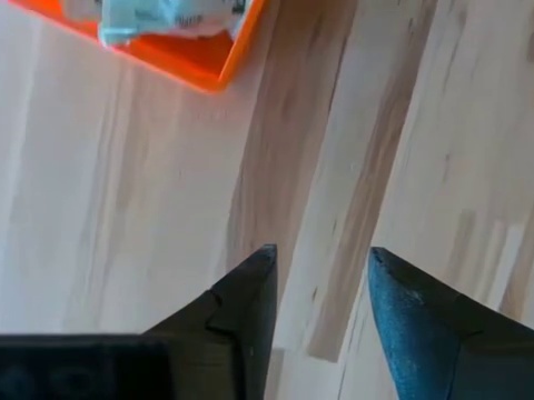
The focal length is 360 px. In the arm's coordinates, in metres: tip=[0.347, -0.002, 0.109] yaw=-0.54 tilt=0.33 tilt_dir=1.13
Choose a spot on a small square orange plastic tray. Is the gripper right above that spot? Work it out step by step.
Small square orange plastic tray: at (199, 61)
Going straight down, the gripper lands at: (319, 231)
Error right in the image ≈ -0.069 m
Error up in the image ≈ 0.100 m
Image right, in the arm's axes = (cos(yaw), sin(yaw)) = (cos(-0.54), sin(-0.54)) = (0.858, -0.514)
Image up, in the arm's axes = (-sin(yaw), cos(yaw)) = (0.514, 0.858)
Move = error right · image right + error up · image up = -0.069 · (0.858, -0.514) + 0.100 · (0.514, 0.858) = (-0.008, 0.121) m
Goal = tip + move = (0.347, -0.002) + (-0.008, 0.121) = (0.339, 0.119) m
Distance to move = √((-0.008)² + 0.121²) = 0.121 m
Lined up (within 0.02 m)? 0.121 ≥ 0.02, so no
